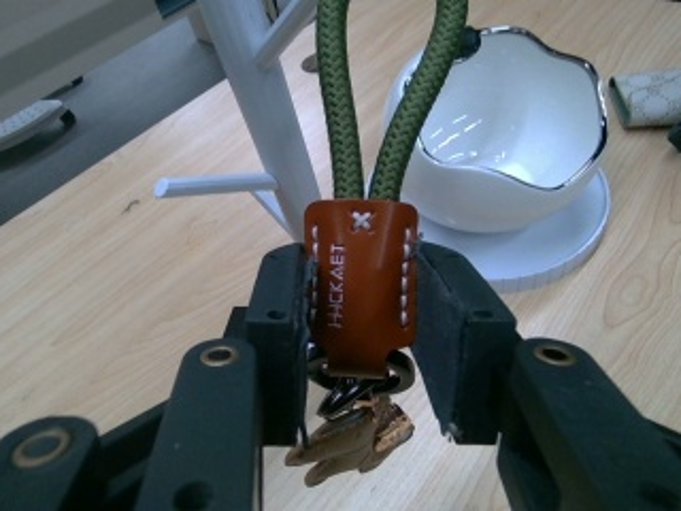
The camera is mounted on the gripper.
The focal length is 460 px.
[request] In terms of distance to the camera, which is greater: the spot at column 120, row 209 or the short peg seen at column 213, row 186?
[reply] spot at column 120, row 209
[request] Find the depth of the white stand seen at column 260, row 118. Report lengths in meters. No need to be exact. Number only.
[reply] 0.17
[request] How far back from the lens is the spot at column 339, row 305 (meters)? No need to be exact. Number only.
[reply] 0.09
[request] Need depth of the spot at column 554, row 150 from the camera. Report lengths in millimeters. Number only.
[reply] 309
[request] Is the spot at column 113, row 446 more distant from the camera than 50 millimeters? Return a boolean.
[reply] True
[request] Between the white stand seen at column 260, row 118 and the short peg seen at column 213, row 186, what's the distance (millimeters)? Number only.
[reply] 31
